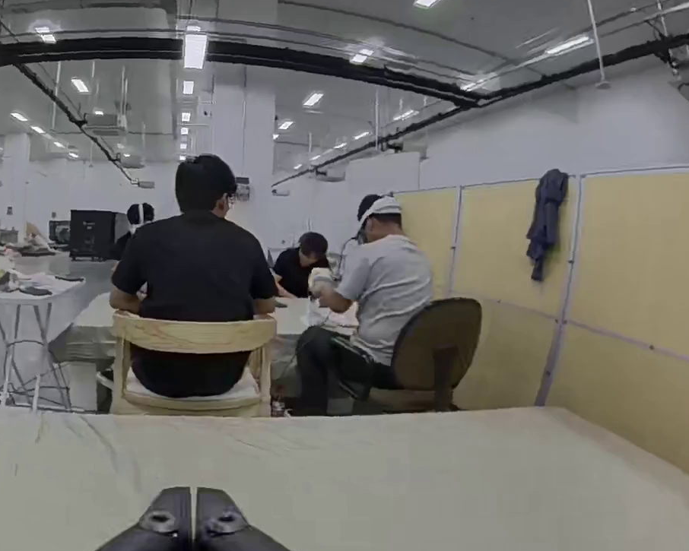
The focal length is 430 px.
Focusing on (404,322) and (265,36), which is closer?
(404,322)

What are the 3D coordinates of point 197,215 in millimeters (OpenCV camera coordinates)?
(-467, -200, 1334)

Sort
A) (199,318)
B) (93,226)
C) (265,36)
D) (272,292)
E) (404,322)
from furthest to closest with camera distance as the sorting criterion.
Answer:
1. (93,226)
2. (265,36)
3. (404,322)
4. (272,292)
5. (199,318)

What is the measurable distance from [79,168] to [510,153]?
8.122 m

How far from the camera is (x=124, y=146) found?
709.3 centimetres

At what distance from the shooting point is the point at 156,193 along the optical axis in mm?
7483

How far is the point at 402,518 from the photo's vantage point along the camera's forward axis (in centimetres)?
74.9

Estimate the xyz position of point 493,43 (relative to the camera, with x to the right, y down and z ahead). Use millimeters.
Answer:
(3291, -4541, 7885)

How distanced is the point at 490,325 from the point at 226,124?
5412mm

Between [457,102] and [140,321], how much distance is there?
750.5 cm

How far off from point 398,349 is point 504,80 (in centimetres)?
813.0

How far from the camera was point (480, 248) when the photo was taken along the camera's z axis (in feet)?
8.545

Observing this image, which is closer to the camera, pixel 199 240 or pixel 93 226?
pixel 199 240

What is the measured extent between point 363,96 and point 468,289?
684.7 centimetres

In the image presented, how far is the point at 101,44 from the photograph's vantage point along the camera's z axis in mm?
4972

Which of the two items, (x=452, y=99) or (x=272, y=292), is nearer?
(x=272, y=292)

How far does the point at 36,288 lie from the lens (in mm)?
1381

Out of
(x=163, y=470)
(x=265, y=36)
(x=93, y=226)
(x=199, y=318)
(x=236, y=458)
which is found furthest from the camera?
(x=93, y=226)

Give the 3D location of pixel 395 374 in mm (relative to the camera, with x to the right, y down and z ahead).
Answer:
(198, 359, 1601)

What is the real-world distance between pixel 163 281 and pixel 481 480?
40.75 inches

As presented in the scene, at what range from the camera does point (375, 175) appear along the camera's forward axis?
401.5 centimetres

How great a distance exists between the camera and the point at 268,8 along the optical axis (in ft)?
20.809

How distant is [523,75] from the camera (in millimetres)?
7405
